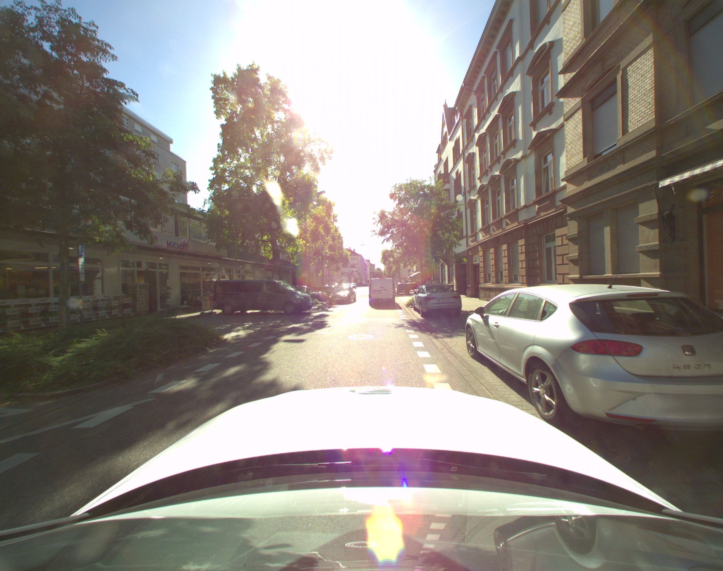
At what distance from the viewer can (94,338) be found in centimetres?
604

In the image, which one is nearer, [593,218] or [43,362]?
[43,362]

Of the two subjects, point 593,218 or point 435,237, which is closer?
point 593,218

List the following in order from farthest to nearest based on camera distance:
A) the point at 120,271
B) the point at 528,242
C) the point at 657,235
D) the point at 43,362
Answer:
the point at 120,271 → the point at 528,242 → the point at 657,235 → the point at 43,362

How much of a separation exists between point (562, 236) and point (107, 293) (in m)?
21.4

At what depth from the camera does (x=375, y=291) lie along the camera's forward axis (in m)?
18.3

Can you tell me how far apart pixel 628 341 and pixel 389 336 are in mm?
5766

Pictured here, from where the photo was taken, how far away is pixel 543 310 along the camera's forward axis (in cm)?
325

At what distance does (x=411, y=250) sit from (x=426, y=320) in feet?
18.6

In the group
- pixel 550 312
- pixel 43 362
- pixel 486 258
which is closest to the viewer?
pixel 550 312

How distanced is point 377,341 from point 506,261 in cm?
1163

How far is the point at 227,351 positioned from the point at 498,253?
1602cm

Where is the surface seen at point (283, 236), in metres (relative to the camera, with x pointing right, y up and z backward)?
(-7.08, 4.04, -23.08)

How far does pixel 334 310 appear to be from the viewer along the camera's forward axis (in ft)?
52.5

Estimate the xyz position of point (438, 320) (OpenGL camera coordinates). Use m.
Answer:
(2.85, -1.43, -10.76)

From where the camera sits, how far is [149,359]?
5.46 m

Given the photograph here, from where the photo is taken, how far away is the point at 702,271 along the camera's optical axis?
21.2 ft

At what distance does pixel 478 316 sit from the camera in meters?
5.10

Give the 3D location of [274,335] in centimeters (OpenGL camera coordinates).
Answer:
(-299, -164, -874)

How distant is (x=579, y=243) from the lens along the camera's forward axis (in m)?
9.76

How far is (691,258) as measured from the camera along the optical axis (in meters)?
6.48

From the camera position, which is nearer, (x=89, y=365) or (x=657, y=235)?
(x=89, y=365)

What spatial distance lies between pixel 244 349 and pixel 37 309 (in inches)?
404
